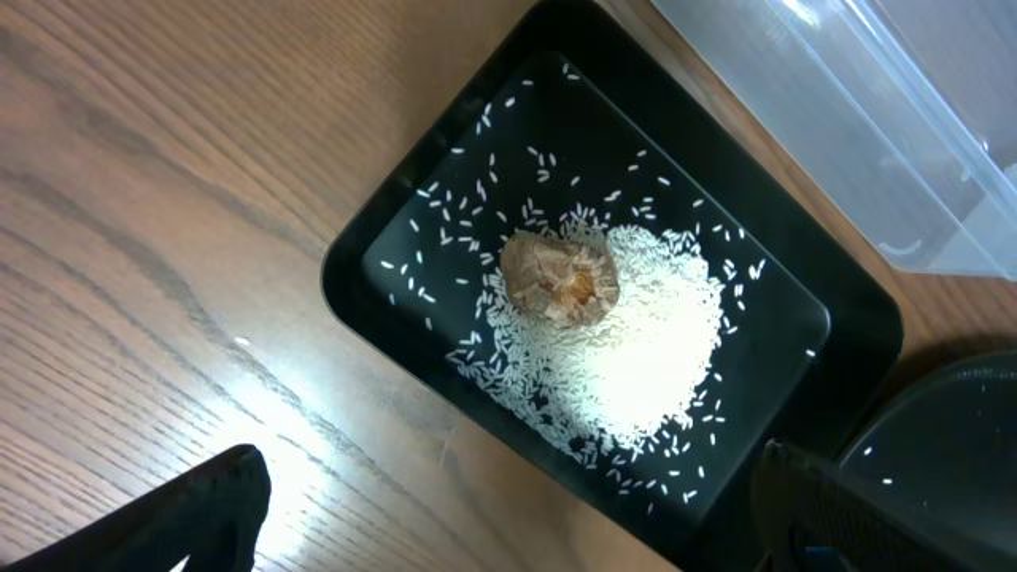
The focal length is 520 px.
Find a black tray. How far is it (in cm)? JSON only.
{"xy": [595, 116], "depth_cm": 28.3}
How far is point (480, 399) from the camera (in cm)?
27.3
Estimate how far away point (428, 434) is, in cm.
27.2
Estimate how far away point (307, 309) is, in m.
0.26
